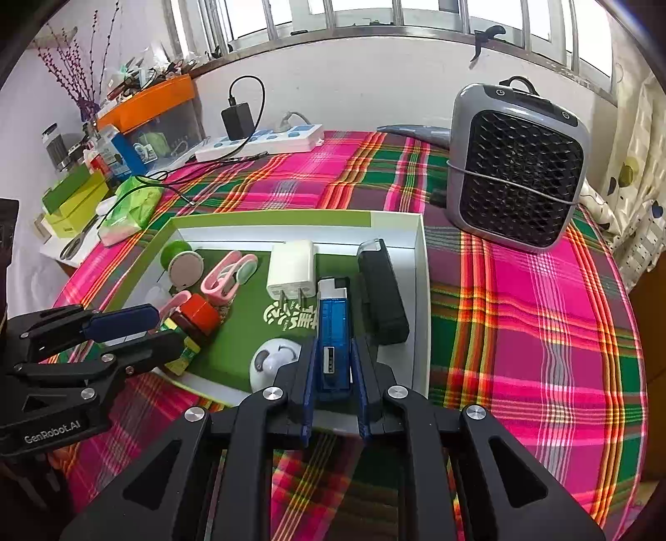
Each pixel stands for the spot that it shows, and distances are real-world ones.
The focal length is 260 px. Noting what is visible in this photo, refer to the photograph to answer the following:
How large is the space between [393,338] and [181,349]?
0.399 ft

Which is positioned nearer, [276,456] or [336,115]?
[276,456]

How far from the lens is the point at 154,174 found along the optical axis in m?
0.47

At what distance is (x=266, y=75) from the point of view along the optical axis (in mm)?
439

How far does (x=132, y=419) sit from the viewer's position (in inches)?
4.98

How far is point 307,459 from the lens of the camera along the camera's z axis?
0.366ft

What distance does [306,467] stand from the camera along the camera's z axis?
0.11 metres

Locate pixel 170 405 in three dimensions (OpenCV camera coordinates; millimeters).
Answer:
(-111, 87, 135)

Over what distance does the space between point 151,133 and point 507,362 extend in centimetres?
73.7

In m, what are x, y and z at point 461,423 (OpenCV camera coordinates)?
(0.041, 0.045, 0.063)

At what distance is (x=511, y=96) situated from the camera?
0.10 m

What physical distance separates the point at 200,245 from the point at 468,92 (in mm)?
275

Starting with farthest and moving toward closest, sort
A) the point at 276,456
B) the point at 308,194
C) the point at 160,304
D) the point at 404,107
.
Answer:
the point at 404,107 > the point at 308,194 > the point at 160,304 > the point at 276,456

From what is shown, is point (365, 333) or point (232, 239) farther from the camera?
point (232, 239)

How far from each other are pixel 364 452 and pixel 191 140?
749 millimetres

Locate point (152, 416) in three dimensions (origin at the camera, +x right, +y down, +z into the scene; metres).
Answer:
(-0.127, 0.097, 0.129)

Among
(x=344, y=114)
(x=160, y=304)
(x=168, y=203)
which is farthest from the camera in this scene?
(x=344, y=114)

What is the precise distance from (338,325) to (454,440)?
0.08 metres

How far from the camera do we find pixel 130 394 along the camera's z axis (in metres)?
0.14

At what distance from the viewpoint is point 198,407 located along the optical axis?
0.07 meters

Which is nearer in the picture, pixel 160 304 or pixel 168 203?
pixel 160 304

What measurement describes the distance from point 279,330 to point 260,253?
8.0 cm

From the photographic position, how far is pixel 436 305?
0.534 feet
